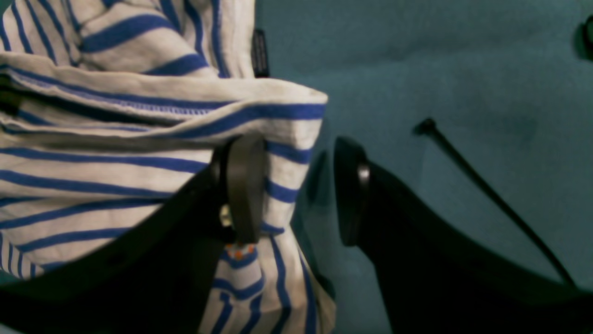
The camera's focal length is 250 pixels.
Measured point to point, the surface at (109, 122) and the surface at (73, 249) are 6 cm apart.
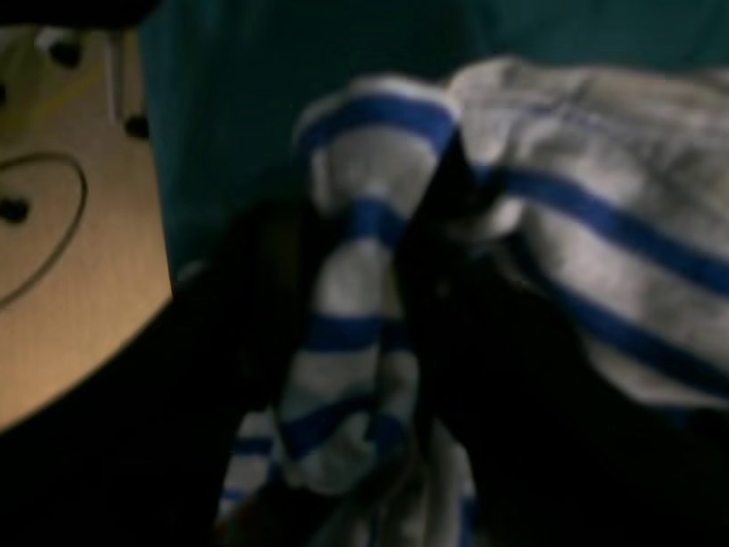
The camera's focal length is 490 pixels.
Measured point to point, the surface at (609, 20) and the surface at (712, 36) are 3 cm apart.
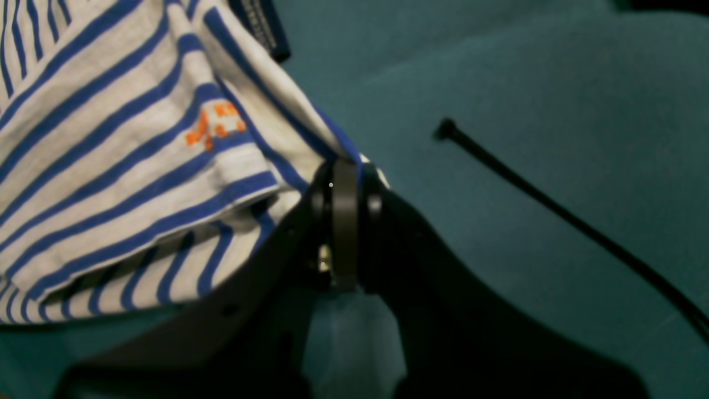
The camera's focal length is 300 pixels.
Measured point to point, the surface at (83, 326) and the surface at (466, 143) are 21 cm apart.
